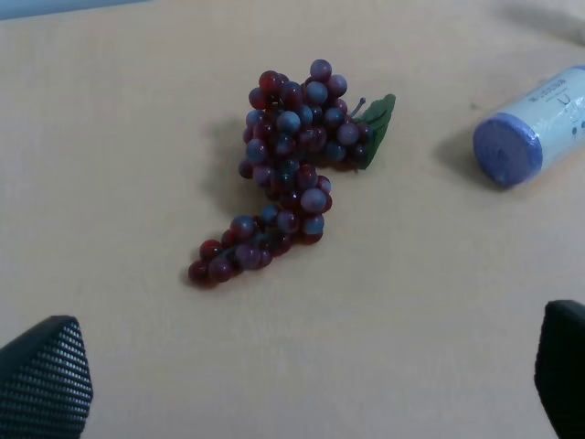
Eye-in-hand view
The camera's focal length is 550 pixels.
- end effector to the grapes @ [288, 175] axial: 25 centimetres.
